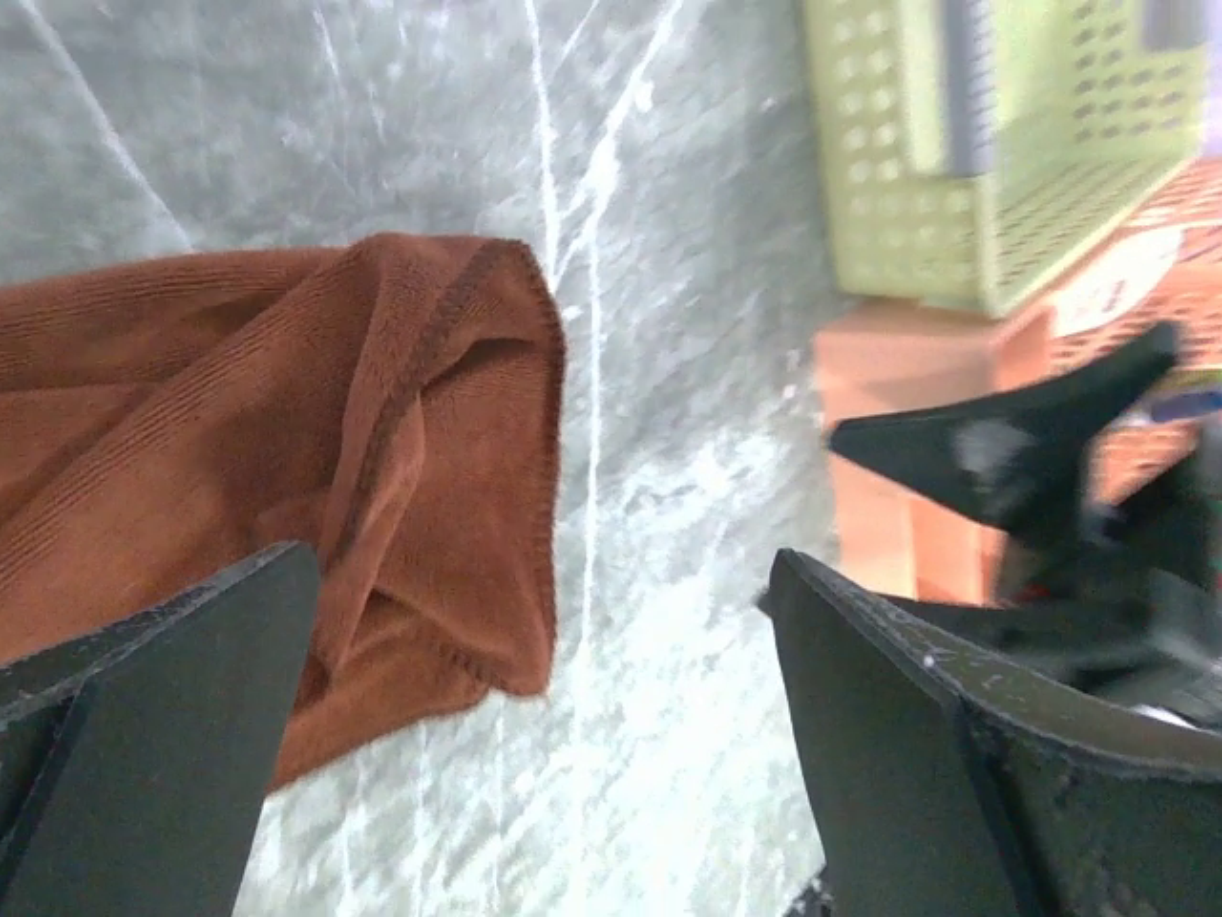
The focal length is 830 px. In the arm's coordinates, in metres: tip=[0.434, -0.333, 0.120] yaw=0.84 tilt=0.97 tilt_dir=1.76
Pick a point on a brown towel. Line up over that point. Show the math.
Brown towel: pixel (50, 440)
Going straight down, the gripper lands at: (358, 495)
Error right in the picture: about -0.059 m
Error up in the picture: about 0.015 m
Picture right, in the arm's axes = (cos(yaw), sin(yaw)) = (cos(0.84), sin(0.84)) = (0.667, 0.745)
Picture up, in the arm's axes = (-sin(yaw), cos(yaw)) = (-0.745, 0.667)
Move = error right * picture right + error up * picture up = -0.059 * (0.667, 0.745) + 0.015 * (-0.745, 0.667) = (-0.051, -0.034) m
New position = tip + move = (0.434, -0.333) + (-0.051, -0.034) = (0.383, -0.367) m
Length of the move = sqrt((-0.051)^2 + (-0.034)^2) = 0.061 m
Already lined up (within 0.02 m)? 0.061 >= 0.02, so no
